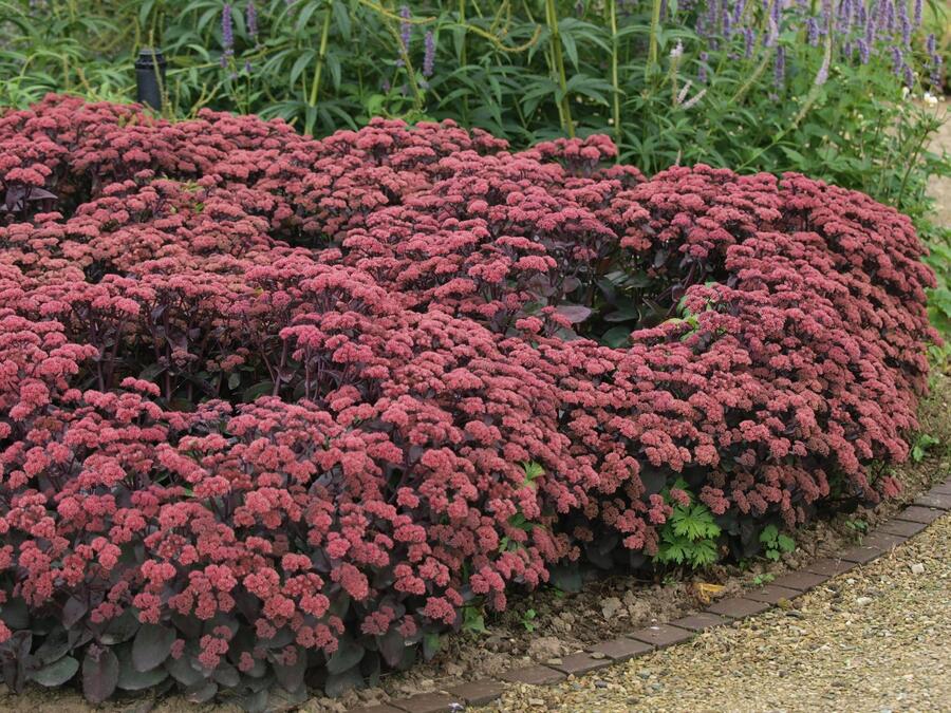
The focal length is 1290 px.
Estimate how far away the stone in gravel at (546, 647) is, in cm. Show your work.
Endpoints: (527, 649), (564, 649)
True size ≈ 10.9 cm
Size in the image = 564 - 527 = 37 px
Distance = focal length · true size / size in the image = 1290 · 10.9 / 37 = 380.0 cm
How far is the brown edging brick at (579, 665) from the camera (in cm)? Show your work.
Endpoints: (548, 664), (611, 661)
True size ≈ 18.4 cm
Size in the image = √((611 - 548)² + (664 - 661)²) = 63 px
Distance = focal length · true size / size in the image = 1290 · 18.4 / 63 = 376.8 cm
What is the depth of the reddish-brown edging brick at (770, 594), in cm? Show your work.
Endpoints: (745, 597), (801, 591)
True size ≈ 18.8 cm
Size in the image = √((801 - 745)² + (597 - 591)²) = 56 px
Distance = focal length · true size / size in the image = 1290 · 18.8 / 56 = 433.1 cm
